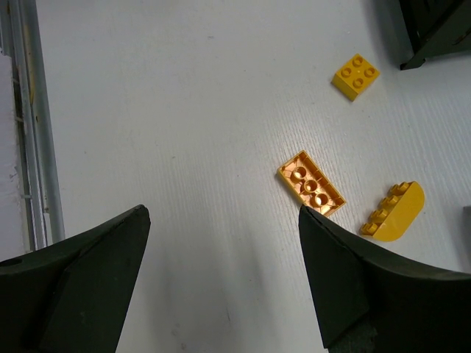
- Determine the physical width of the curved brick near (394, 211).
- Roughly 3 centimetres.
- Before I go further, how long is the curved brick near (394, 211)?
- Roughly 6 centimetres.
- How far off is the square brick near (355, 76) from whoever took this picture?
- Roughly 29 centimetres.
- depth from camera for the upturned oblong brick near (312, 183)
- Roughly 28 centimetres.
